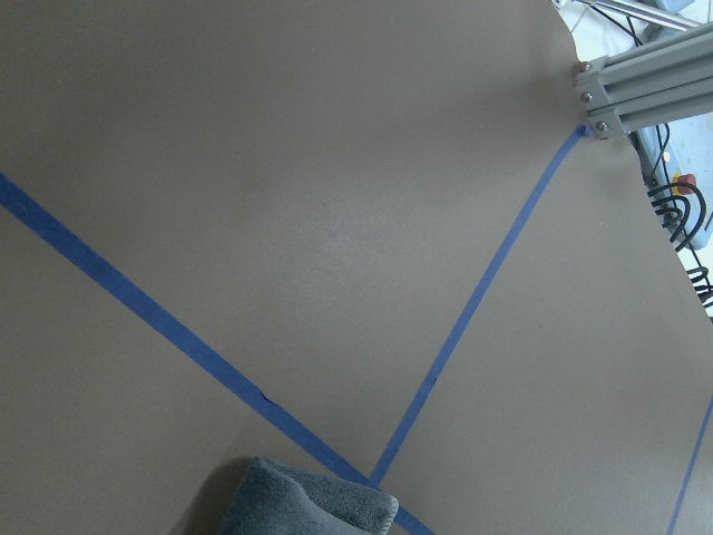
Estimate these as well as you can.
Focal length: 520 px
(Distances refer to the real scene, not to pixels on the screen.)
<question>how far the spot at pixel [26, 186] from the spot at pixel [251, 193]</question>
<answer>10.4cm</answer>
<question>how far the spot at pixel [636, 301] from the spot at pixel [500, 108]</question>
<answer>25.5cm</answer>
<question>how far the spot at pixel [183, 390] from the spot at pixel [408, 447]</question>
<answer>15.8cm</answer>
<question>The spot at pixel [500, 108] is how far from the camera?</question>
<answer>40.0cm</answer>
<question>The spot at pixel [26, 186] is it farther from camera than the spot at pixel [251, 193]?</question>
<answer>No</answer>
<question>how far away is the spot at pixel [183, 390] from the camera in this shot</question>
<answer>25.9cm</answer>
